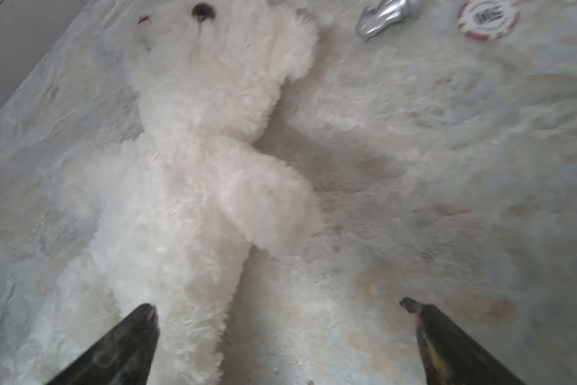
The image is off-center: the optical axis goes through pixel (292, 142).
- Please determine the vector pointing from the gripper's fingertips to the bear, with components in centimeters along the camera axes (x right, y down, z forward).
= [-5.1, -5.6, 6.5]
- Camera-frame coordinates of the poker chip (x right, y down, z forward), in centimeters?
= [16.0, -10.8, 20.8]
